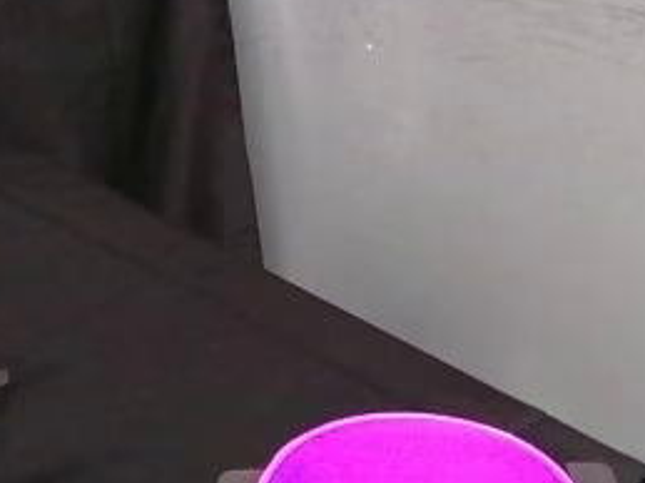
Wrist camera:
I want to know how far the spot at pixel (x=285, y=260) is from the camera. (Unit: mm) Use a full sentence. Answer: The distance between the lens and the spot at pixel (x=285, y=260) is 1163 millimetres.
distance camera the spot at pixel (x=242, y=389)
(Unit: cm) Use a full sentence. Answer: In camera coordinates, the spot at pixel (x=242, y=389) has a depth of 56.0 centimetres.
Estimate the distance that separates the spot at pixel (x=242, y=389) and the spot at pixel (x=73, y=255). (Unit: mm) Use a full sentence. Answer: The spot at pixel (x=73, y=255) lies at a distance from the spot at pixel (x=242, y=389) of about 211 millimetres.
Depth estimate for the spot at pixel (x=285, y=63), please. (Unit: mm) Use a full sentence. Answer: Looking through the camera, the spot at pixel (x=285, y=63) is about 1044 millimetres away.
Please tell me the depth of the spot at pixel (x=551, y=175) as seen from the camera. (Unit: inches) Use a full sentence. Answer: The distance between the lens and the spot at pixel (x=551, y=175) is 33.2 inches.
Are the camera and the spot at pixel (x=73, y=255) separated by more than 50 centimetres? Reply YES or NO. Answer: YES
